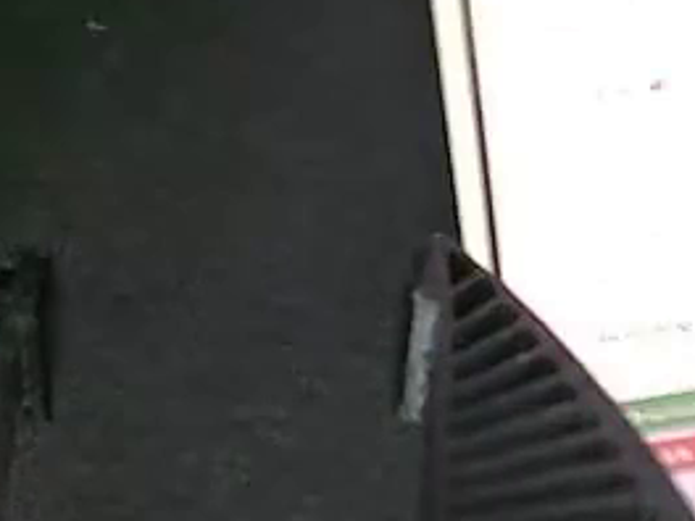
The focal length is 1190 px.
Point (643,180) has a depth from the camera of 18.5 centimetres.
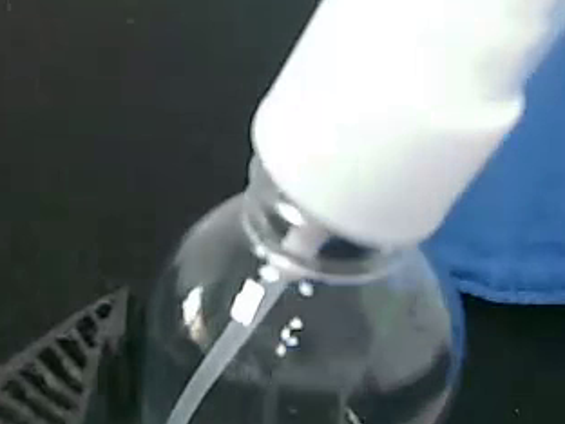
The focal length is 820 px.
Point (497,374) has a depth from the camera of 20.8 centimetres.
